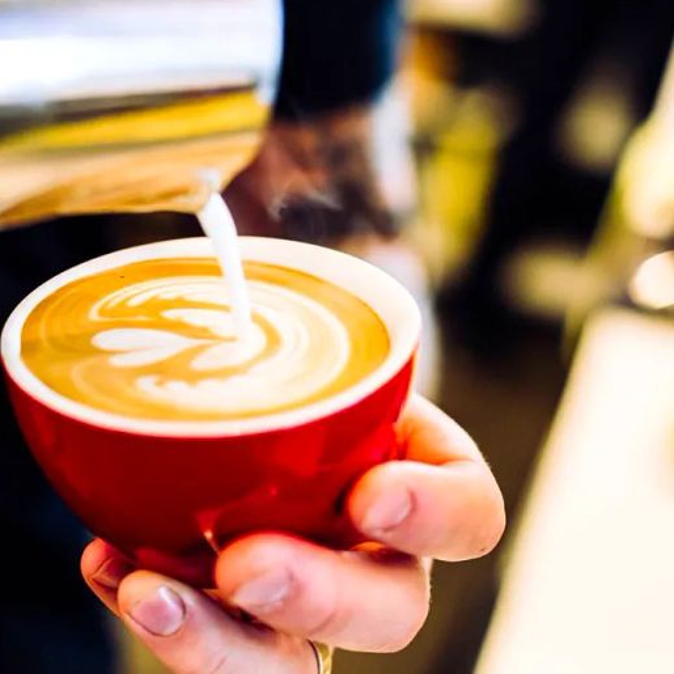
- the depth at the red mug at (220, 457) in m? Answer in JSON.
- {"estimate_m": 0.317}
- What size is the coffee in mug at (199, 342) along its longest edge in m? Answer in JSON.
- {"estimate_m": 0.092}
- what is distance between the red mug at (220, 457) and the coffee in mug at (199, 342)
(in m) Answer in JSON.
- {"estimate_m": 0.057}
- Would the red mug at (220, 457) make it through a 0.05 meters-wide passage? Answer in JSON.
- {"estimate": false}
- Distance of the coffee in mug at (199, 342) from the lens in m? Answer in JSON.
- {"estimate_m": 0.369}
